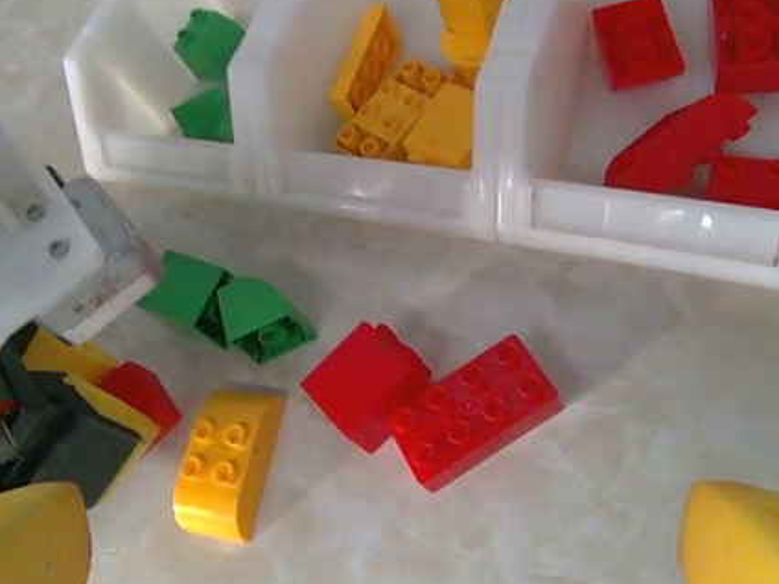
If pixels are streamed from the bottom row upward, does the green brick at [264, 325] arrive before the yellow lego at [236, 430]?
no
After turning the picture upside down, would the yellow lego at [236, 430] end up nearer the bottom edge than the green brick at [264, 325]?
no
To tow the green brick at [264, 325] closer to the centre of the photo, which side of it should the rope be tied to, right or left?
right
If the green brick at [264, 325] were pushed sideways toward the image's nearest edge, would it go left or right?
left
